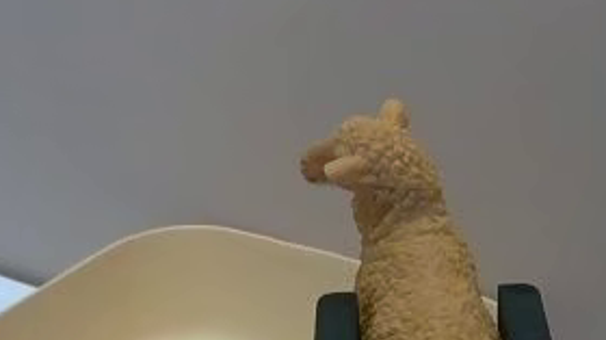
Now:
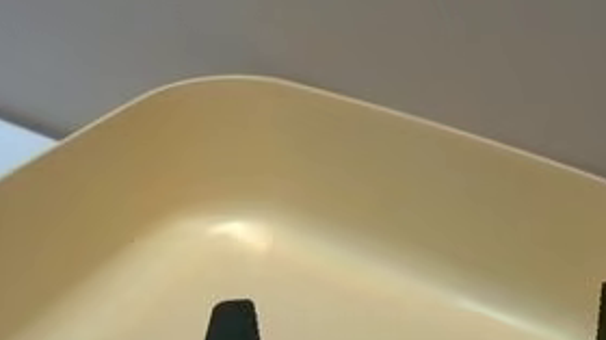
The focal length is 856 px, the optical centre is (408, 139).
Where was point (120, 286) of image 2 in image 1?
out of view
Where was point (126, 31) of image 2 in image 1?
[98, 191]
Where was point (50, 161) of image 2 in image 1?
[39, 300]
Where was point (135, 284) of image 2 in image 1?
out of view
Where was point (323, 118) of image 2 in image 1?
[262, 257]
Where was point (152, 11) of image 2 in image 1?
[120, 174]
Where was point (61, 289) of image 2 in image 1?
out of view
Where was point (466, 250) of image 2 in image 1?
out of view
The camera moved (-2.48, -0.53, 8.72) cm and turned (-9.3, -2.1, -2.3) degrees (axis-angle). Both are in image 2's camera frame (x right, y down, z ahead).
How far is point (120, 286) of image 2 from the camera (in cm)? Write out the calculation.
In image 1: out of view, so can't triangulate
Depth ≈ 37.2 cm
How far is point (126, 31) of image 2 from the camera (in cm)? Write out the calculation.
In image 1: (98, 191)
Lens distortion: small
Without the rotation = (98, 191) rotated by (9.3, 2.1, 2.3) degrees = (133, 40)
Shift in y = 40 - 31 = 9 px, too small to triangulate
Depth ≈ 41.8 cm
